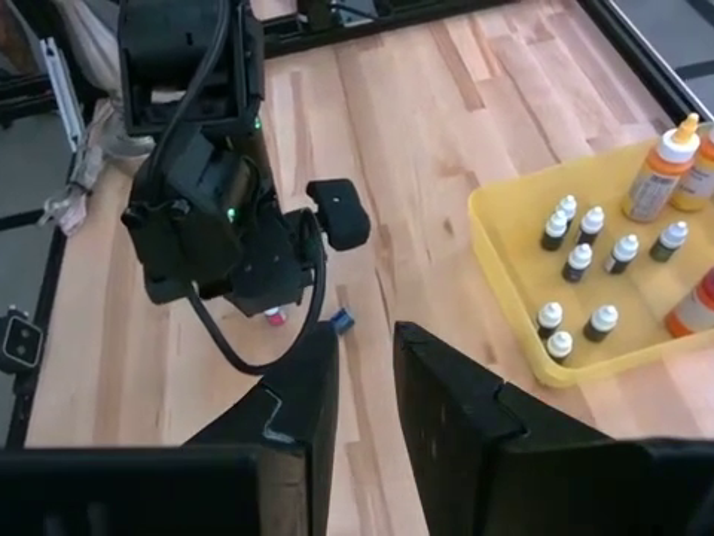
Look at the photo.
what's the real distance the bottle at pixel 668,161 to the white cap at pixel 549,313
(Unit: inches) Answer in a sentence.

Between the bottle at pixel 668,161 and the white cap at pixel 549,313, the distance is 6.6 in.

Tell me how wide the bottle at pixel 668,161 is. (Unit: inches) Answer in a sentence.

For the bottle at pixel 668,161, the width is 1.2 in.

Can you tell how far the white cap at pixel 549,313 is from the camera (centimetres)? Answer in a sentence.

From the viewpoint of this photo, the white cap at pixel 549,313 is 40.2 cm away.

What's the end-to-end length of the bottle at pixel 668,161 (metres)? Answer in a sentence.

Physically, the bottle at pixel 668,161 is about 0.108 m in length.

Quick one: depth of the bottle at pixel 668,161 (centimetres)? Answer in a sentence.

From the lens, the bottle at pixel 668,161 is about 41.2 cm away.

